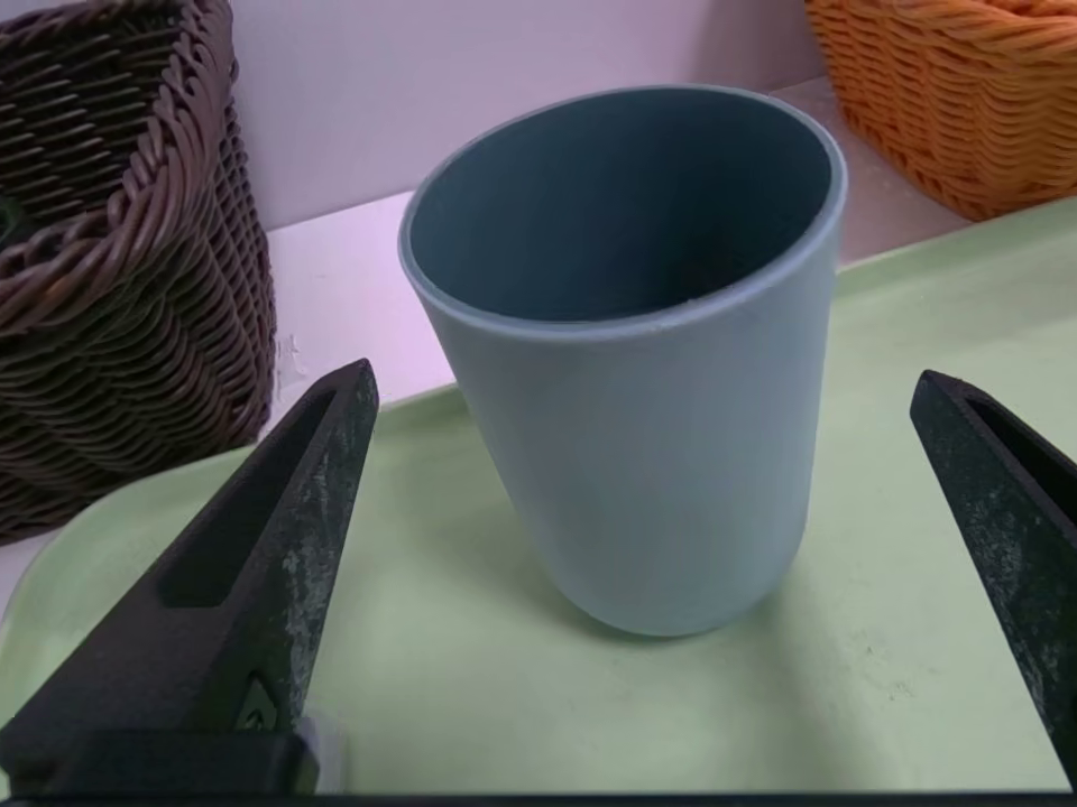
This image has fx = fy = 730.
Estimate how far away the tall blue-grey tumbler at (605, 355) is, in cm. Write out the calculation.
Physical size ≈ 10.9 cm
Endpoints: (575, 602), (638, 88)
Apparent size = √((638 − 575)² + (602 − 88)²) = 518 px
Depth = focal length × physical size ÷ apparent size = 730 × 10.9 ÷ 518 = 15.4 cm
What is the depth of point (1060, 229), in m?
0.246
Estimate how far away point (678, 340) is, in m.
0.092
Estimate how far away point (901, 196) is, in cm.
28.7
